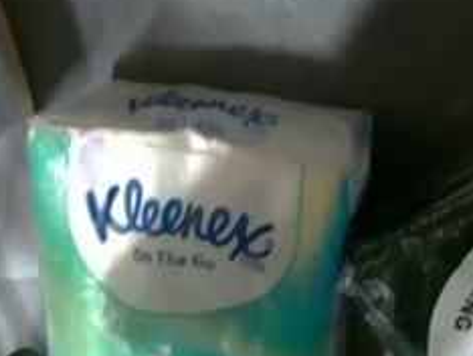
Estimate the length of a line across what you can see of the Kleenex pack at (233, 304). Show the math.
Real size: about 4.8 cm
Endpoints: (42, 281), (339, 318)
Size in the image = sqrt((339 - 42)^2 + (318 - 281)^2) = 299 px
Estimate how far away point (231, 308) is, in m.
0.097
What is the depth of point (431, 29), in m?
0.104
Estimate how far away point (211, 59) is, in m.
0.117
